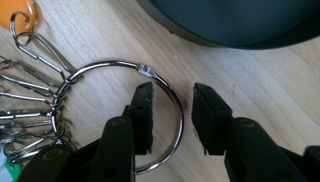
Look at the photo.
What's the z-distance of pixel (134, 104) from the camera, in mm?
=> 75 mm
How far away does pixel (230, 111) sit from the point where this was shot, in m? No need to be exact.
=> 0.07 m
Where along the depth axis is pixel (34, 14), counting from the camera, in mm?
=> 94 mm
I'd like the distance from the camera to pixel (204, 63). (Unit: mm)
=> 110 mm
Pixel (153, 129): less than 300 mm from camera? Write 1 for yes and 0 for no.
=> 1
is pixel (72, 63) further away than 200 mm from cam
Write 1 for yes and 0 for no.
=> 0
